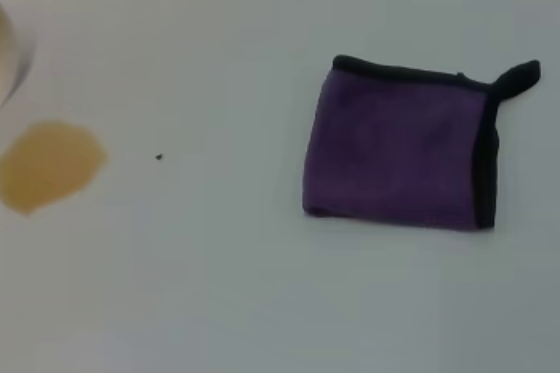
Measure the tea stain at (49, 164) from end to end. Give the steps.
True span ≈ 6.8 cm
Endpoints: (8, 206), (86, 128)
Span in the image = sqrt((86 - 8)^2 + (206 - 128)^2) = 110 px
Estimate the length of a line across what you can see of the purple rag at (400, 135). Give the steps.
True span ≈ 11.3 cm
Endpoints: (313, 127), (498, 146)
Span in the image = sqrt((498 - 313)^2 + (146 - 127)^2) = 186 px
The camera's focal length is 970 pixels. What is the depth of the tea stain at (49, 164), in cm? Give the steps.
Distance = focal length * true span / span in the image = 970 * 6.8 / 110 = 60.0 cm
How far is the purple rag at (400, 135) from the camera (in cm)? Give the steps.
Distance = focal length * true span / span in the image = 970 * 11.3 / 186 = 58.9 cm
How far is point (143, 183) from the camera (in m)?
0.587
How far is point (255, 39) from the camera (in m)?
0.649
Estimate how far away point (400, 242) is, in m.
0.565
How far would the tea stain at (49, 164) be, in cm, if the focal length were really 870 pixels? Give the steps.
Distance = focal length * true span / span in the image = 870 * 6.8 / 110 = 53.8 cm
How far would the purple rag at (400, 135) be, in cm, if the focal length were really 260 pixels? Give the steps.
Distance = focal length * true span / span in the image = 260 * 11.3 / 186 = 15.8 cm
